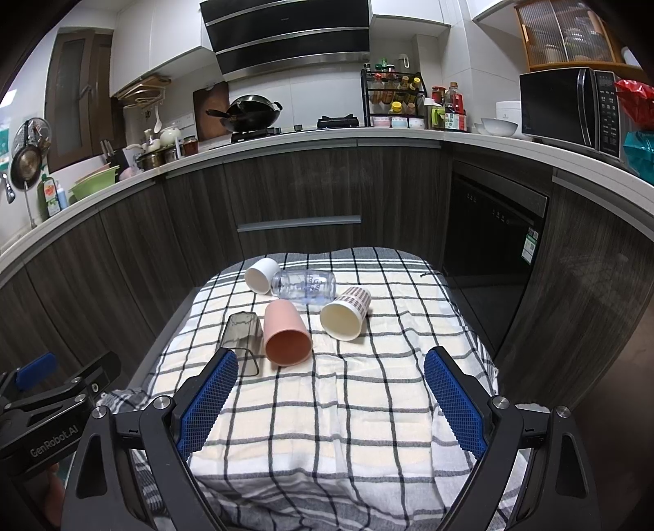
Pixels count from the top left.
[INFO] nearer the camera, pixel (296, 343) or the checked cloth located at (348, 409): The checked cloth located at (348, 409)
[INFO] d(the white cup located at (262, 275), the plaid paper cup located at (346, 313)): 8.9 inches
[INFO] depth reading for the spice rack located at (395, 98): 44.4 inches
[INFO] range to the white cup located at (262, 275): 21.0 inches
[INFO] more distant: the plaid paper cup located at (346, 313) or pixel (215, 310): Pixel (215, 310)
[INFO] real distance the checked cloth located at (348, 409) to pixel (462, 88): 55.5 inches
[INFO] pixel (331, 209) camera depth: 43.3 inches
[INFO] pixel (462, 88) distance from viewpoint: 33.5 inches
